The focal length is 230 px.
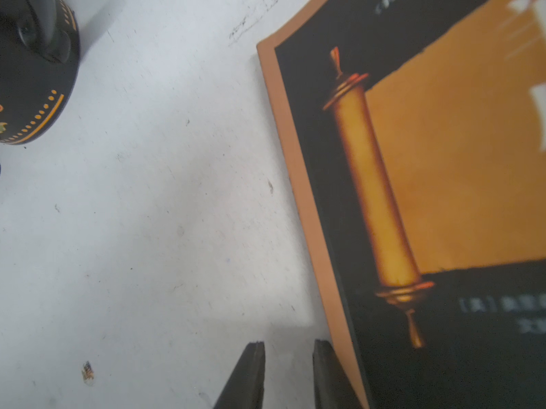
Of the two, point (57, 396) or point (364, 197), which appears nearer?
point (364, 197)

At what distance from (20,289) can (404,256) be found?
237 millimetres

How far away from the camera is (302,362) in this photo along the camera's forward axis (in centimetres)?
10.0

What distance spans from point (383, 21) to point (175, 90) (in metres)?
0.108

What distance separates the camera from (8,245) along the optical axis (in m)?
0.158

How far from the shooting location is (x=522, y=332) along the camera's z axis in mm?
67

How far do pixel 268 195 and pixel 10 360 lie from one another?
8.25 inches

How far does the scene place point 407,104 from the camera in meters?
0.087

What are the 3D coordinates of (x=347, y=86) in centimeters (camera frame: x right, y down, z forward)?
(3.0, -4.5, 9.6)

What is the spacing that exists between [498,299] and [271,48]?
0.126 m

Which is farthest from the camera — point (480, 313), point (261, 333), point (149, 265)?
point (149, 265)

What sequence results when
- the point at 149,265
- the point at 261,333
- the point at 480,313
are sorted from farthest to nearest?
the point at 149,265, the point at 261,333, the point at 480,313

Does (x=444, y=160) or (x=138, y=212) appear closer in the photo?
(x=444, y=160)

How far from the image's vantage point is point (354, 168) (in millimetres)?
91

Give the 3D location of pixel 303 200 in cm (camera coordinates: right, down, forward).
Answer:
(1.3, -0.1, 10.0)

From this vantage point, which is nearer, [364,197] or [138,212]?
[364,197]

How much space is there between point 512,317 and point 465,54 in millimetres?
79

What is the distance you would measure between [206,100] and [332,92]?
70 millimetres

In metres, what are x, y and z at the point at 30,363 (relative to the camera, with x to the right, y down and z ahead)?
(-0.162, 0.099, 0.142)

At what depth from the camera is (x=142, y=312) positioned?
0.127m

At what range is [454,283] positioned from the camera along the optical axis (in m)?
0.075

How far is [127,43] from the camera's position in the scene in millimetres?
147

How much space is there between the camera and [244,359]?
0.078m
